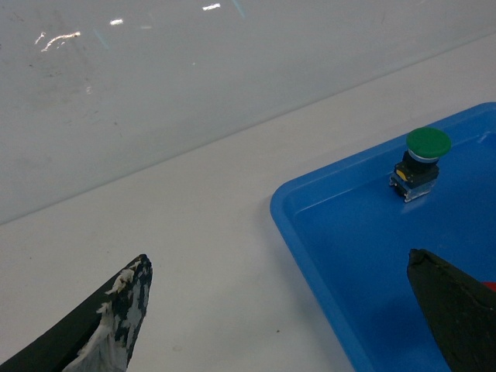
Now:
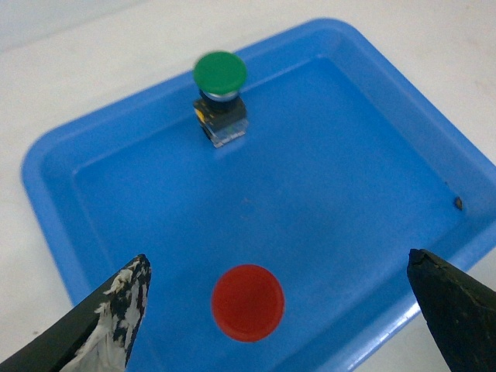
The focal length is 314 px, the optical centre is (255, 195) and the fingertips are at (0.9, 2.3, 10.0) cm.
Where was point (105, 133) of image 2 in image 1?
[319, 187]
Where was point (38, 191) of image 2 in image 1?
[283, 222]
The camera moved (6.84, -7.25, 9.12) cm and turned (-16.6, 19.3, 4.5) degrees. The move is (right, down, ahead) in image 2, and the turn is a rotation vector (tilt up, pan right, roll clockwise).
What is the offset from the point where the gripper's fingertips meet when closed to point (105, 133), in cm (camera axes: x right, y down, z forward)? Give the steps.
In image 1: (319, 187)
Lens distortion: small
Without the rotation = (319, 187) rotated by (16.6, -19.3, -4.5) degrees = (207, 91)
Disparity in x = 207 − 105 = 102 px
Pixels from centre = 207 − 255 = -48 px
Depth = (focal length × move right − pixels from centre × move ahead) / disparity = (314 × 6.84 − (-48) × 9.12) / 102 = (2147.76 − (-437.76)) / 102 = 2585.52 / 102 = 25.3 cm
Right of the camera = (x − centre x) × depth / focal length = (105 − 255) × 25.3 / 314 = -12.1 cm
Down from the camera = (y − centre y) × depth / focal length = (133 − 195) × 25.3 / 314 = -5.0 cm
From the fingertips = (right, down, depth) − fingertips = (-12.1, -5.0, 25.3) − (0.9, 2.3, 10.0) = (-13.0, -7.3, 15.3) cm
Between the fingers? no
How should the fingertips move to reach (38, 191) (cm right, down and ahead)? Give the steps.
In image 1: (283, 222)
Lens distortion: small
Without the rotation = (283, 222) rotated by (16.6, -19.3, -4.5) degrees = (173, 131)
Disparity in x = 173 − 38 = 135 px
Pixels from centre = 173 − 255 = -82 px
Depth = (focal length × move right − pixels from centre × move ahead) / disparity = (314 × 6.84 − (-82) × 9.12) / 135 = (2147.76 − (-747.84)) / 135 = 2895.6 / 135 = 21.4 cm
Right of the camera = (x − centre x) × depth / focal length = (38 − 255) × 21.4 / 314 = -14.8 cm
Down from the camera = (y − centre y) × depth / focal length = (191 − 195) × 21.4 / 314 = -0.3 cm
From the fingertips = (right, down, depth) − fingertips = (-14.8, -0.3, 21.4) − (0.9, 2.3, 10.0) = (-15.7, -2.6, 11.4) cm
Between the fingers? no
